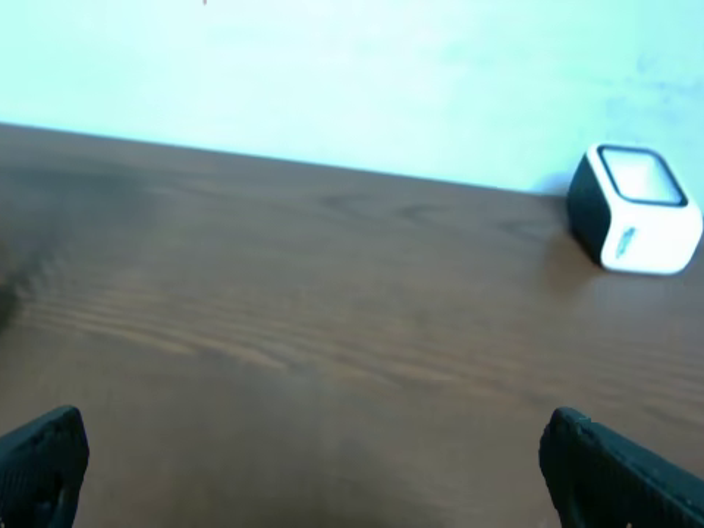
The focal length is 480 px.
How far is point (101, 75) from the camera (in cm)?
58.0
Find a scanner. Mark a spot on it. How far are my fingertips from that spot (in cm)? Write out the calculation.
Where the fingertips would meet: pixel (307, 434), depth ~ 9.5 cm
Scanner: pixel (634, 210), depth ~ 42.0 cm
Forward = object depth - fingertip depth = 42.0 - 9.5 = 32.5 cm
Right of the fingertips ~ 28.7 cm
Down from the fingertips ~ -8.3 cm
Total distance = sqrt(forward**2 + right**2 + down**2) = sqrt(32.5**2 + 28.7**2 + (-8.3)**2) = 44.1 cm
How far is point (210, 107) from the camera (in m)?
0.581
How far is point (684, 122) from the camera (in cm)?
52.3
